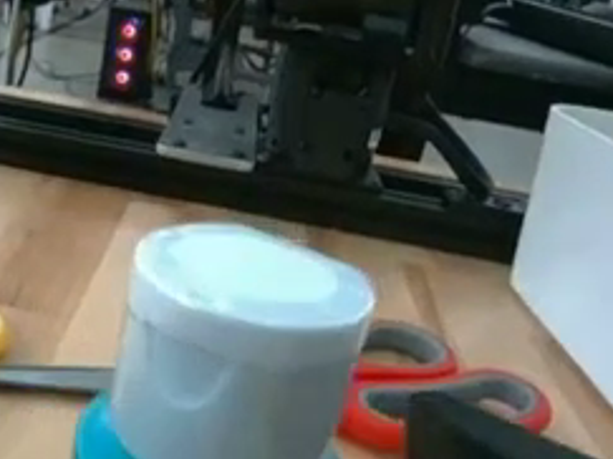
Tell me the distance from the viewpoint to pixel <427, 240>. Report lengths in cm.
Estimated at 43.2 cm.

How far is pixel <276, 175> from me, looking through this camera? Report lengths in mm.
Looks like 421 mm.

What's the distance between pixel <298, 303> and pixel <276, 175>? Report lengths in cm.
33.8 cm or so.

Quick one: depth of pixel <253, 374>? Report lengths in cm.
I'd say 8.3 cm.

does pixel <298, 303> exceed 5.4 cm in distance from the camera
yes

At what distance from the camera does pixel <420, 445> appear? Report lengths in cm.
It's about 10.8 cm away.

